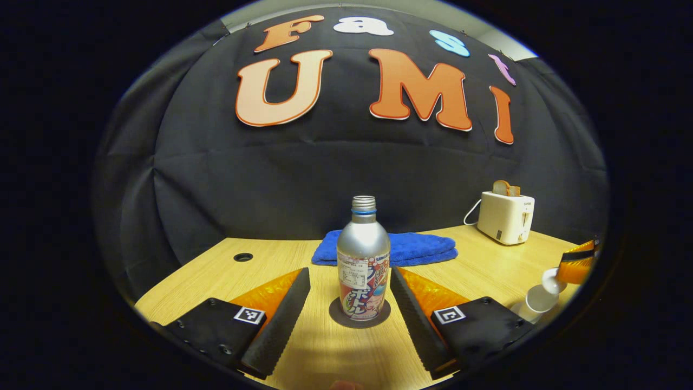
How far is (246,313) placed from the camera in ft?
0.21

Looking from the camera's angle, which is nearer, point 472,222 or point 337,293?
point 337,293

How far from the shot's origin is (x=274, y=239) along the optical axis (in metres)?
0.42

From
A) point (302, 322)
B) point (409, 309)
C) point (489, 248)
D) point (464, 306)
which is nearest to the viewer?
point (464, 306)

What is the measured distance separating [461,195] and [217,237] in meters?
0.73

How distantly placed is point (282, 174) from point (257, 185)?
7.1cm

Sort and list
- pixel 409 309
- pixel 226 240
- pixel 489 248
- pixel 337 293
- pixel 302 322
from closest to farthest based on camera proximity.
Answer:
pixel 409 309 < pixel 302 322 < pixel 337 293 < pixel 489 248 < pixel 226 240

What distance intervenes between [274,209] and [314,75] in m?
0.39

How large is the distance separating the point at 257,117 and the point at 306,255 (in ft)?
1.23

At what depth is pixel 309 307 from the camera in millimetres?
191

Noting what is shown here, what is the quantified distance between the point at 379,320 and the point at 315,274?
15.8cm

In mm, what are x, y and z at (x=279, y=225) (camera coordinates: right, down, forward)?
(-166, 79, 407)

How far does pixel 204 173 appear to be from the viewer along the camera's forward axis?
1.100 feet

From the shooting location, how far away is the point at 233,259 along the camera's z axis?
303mm

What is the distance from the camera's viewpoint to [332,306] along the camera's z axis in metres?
0.19

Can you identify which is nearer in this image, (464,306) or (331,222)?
(464,306)

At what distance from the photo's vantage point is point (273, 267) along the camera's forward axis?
0.957 ft

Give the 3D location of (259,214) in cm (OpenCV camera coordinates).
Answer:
(-21.5, 4.9, 39.2)

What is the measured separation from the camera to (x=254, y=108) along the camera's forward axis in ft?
1.05

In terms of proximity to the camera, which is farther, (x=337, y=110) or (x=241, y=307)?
(x=337, y=110)

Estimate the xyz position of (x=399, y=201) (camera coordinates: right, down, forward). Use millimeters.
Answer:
(133, 11, 415)

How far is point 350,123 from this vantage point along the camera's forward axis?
34.6 centimetres

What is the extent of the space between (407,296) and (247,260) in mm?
337
